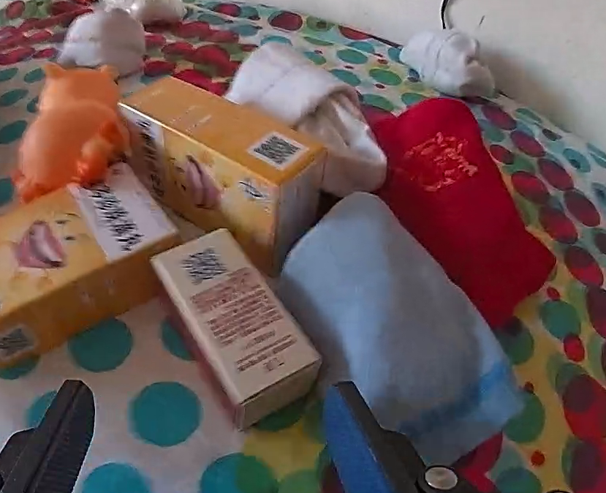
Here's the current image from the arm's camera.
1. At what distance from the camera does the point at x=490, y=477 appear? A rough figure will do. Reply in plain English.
That's 140 millimeters.
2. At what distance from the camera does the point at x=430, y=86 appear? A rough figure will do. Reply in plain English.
That's 307 millimeters.
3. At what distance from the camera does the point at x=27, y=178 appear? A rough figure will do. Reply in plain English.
That's 168 millimeters.
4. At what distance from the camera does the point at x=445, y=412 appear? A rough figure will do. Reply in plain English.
That's 132 millimeters.
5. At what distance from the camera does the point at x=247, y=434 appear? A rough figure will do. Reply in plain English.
That's 142 millimeters.
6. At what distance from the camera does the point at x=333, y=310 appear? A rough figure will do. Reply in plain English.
That's 144 millimeters.
